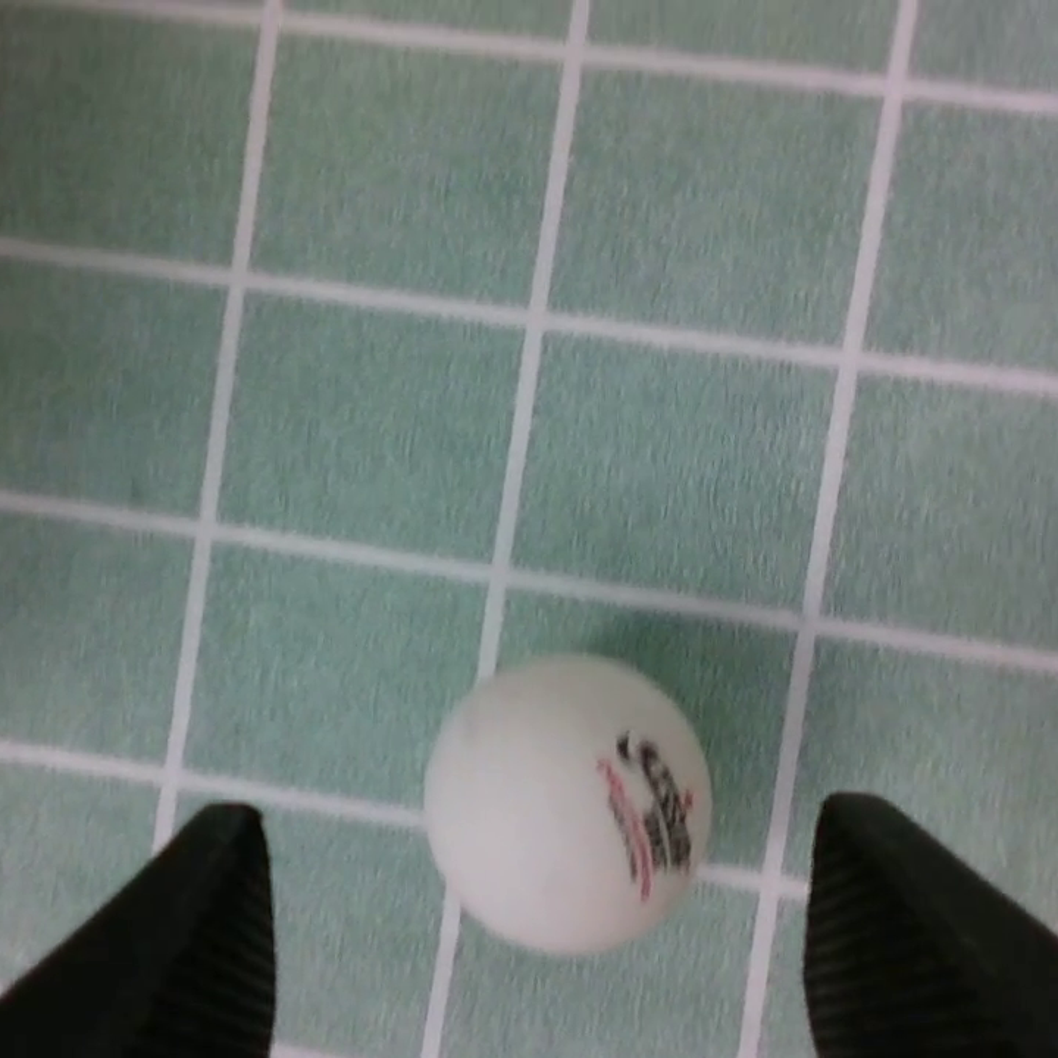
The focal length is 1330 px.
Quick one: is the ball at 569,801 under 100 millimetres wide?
Yep.
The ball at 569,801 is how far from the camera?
17.3 centimetres.
